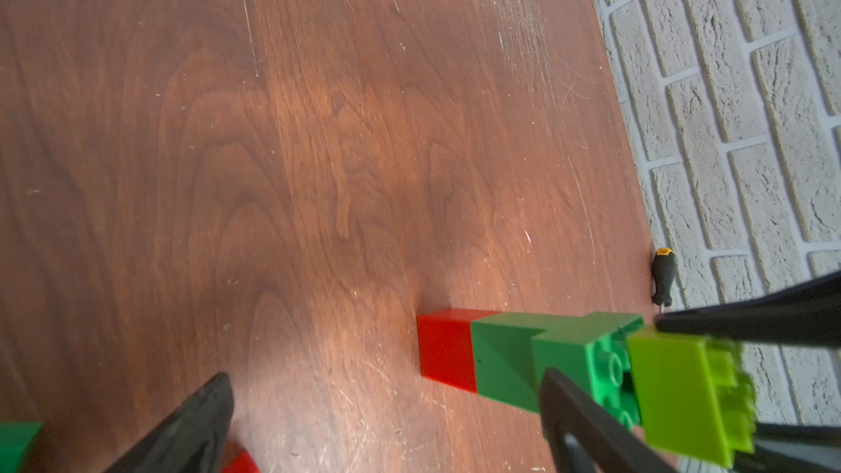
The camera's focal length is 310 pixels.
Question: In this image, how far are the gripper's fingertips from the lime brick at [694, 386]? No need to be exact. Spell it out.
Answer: nine centimetres

